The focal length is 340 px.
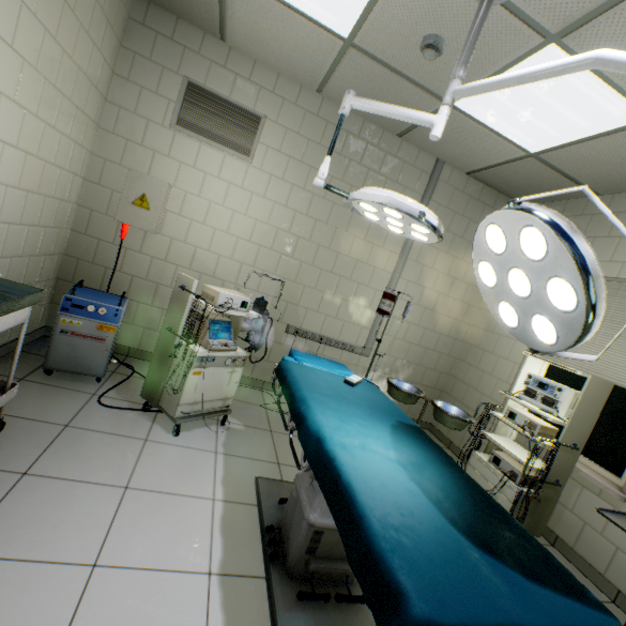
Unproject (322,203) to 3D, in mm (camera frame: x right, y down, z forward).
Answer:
(111, -1230, 3889)

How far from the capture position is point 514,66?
236cm

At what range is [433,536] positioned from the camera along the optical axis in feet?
3.33

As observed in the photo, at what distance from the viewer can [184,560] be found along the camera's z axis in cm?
165

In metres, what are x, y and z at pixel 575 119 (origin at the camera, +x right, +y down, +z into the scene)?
(2.00, -1.47, 2.61)

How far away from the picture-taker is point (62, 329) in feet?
8.78

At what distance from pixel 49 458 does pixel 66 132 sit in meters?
2.44

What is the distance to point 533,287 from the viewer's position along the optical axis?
131 centimetres

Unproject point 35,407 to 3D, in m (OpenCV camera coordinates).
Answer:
(-1.90, 0.65, 2.37)

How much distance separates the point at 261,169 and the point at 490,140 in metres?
2.29

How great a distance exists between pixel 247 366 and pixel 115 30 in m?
3.36

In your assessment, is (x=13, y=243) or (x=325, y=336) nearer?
(x=13, y=243)

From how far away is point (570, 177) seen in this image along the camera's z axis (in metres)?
3.43

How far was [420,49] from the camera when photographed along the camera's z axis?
8.00ft

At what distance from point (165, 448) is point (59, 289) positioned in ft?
7.09

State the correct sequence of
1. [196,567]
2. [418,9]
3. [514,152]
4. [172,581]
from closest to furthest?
[172,581]
[196,567]
[418,9]
[514,152]

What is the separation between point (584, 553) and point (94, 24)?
570 cm

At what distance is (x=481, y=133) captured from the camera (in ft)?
10.6

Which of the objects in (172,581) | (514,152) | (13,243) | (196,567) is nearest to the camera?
(172,581)

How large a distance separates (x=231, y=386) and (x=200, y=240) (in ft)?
5.43

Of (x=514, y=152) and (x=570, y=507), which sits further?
(x=514, y=152)

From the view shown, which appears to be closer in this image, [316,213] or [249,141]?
[249,141]

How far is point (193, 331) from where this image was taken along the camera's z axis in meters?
2.65
